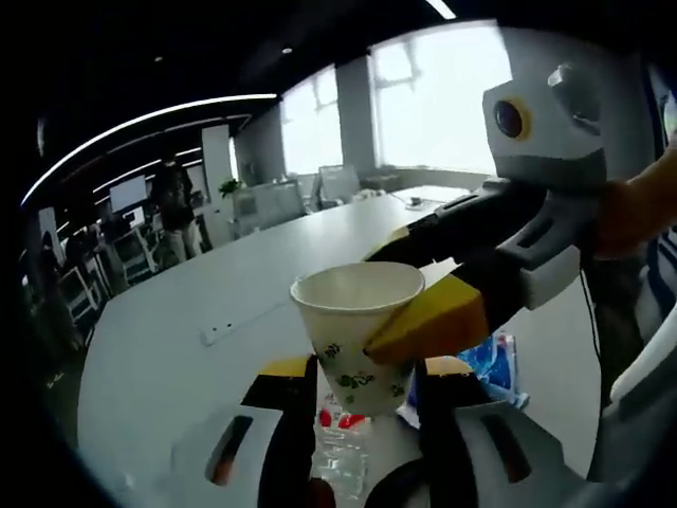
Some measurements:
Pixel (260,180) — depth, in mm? 4832 mm
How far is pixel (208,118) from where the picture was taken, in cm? 325.6 cm
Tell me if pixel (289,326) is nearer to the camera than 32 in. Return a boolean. True
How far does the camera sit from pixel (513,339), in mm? 268 mm
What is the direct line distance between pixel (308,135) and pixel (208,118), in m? 2.551 m
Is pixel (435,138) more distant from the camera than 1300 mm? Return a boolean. True
